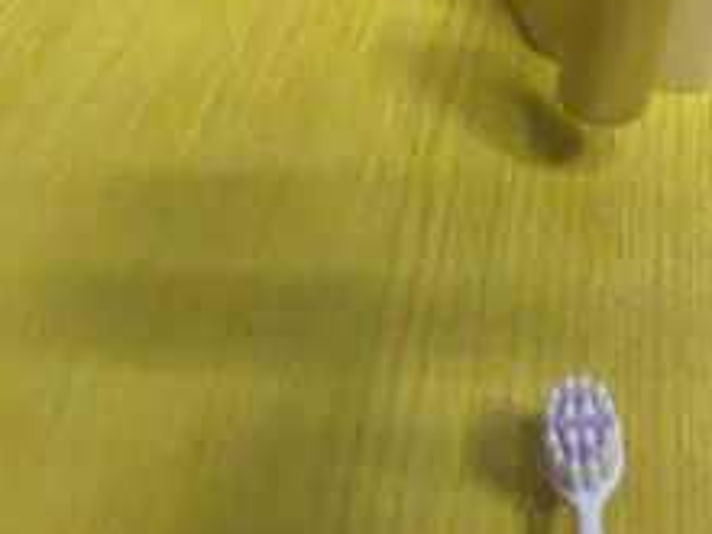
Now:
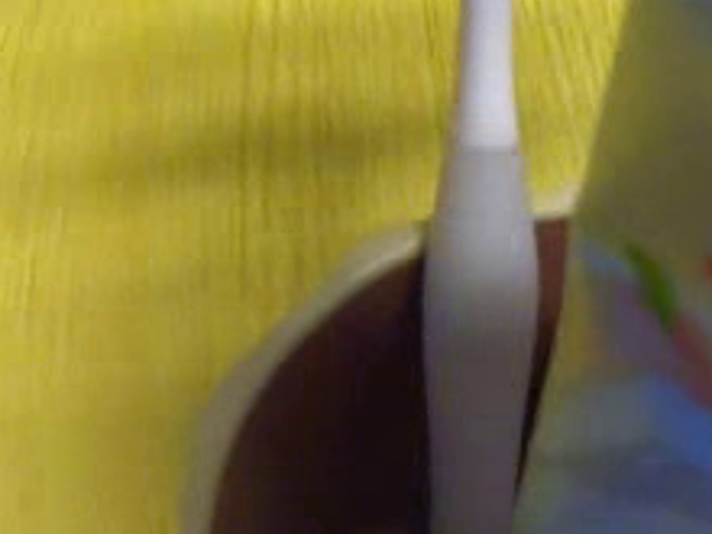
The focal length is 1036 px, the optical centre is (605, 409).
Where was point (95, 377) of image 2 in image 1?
out of view
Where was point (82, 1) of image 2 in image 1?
out of view
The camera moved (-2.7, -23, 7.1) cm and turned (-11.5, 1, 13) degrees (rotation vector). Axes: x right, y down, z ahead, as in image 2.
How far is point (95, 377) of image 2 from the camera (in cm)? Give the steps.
Same point in image 1: out of view, so can't triangulate
Depth by eye ≈ 18.8 cm
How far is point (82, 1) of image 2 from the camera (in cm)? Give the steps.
Same point in image 1: out of view, so can't triangulate
Depth by eye ≈ 22.6 cm
